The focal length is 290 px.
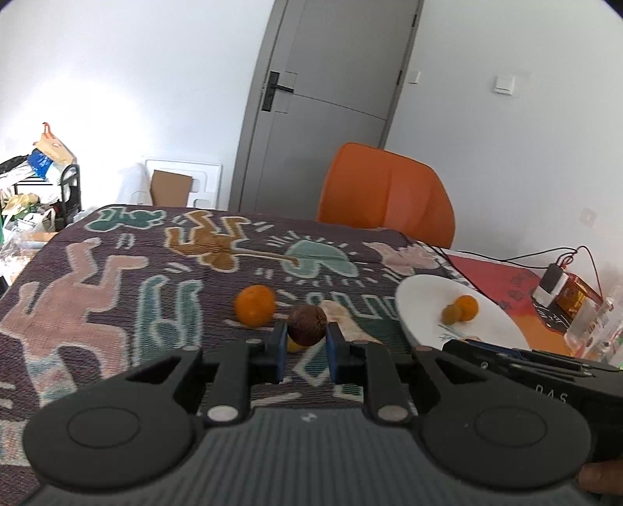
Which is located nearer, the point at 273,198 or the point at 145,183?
the point at 145,183

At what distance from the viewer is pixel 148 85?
3.937ft

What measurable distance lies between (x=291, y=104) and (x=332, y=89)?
0.259 m

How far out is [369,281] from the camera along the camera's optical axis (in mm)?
411

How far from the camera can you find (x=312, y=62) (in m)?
1.362

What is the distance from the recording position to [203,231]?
41.1 cm

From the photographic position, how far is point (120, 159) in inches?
53.28

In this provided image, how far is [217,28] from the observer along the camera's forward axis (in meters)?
1.135

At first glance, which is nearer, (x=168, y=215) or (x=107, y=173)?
(x=168, y=215)

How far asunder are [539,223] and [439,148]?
66.7cm

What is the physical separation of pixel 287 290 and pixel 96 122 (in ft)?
5.553

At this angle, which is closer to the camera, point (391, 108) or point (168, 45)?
point (168, 45)

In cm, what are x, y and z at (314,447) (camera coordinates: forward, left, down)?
(4.9, -0.1, 3.7)

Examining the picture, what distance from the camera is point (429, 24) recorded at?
1.201 meters

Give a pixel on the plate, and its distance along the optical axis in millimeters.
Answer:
[420, 303], 360 millimeters

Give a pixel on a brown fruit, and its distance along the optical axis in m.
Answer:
(307, 325), 0.138 m

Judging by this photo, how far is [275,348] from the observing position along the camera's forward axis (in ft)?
0.349

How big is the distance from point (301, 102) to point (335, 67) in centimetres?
29.6

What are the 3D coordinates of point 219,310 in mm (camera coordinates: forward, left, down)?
(283, 92, 52)
